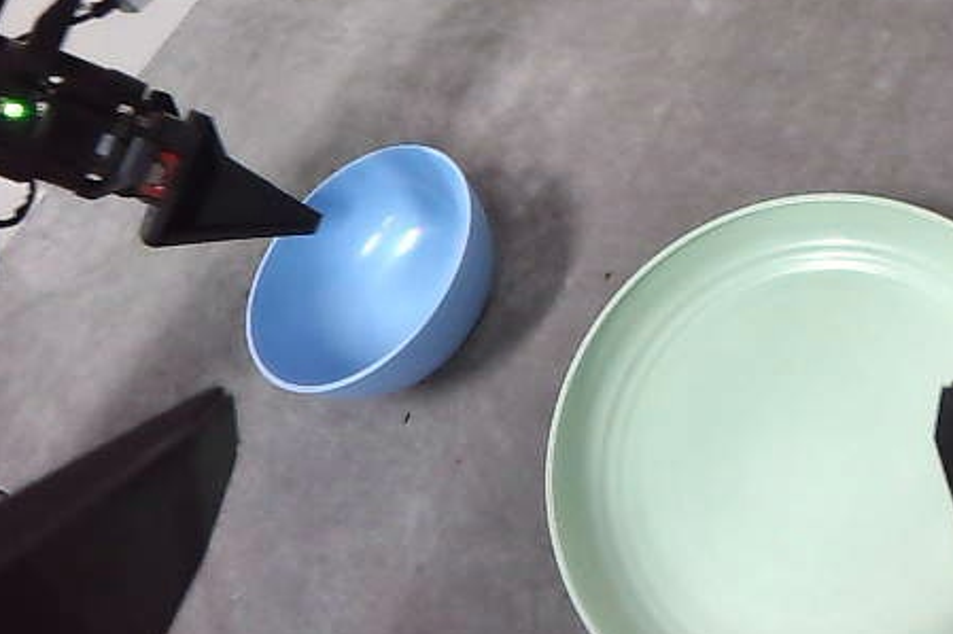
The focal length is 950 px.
**Am I, at my fingertips, closer than 20 cm to the green plate @ (754, 529)?
1. No
2. Yes**
1

**Where does the blue bowl @ (364, 304) sit, left or right, with respect to the gripper?
1. right
2. left**
2

**Project the fingertip-to-blue bowl @ (364, 304) vector onto the approach axis: how long is it?
1. 35.0 cm
2. 9.2 cm
3. 17.9 cm
4. 4.7 cm**
1

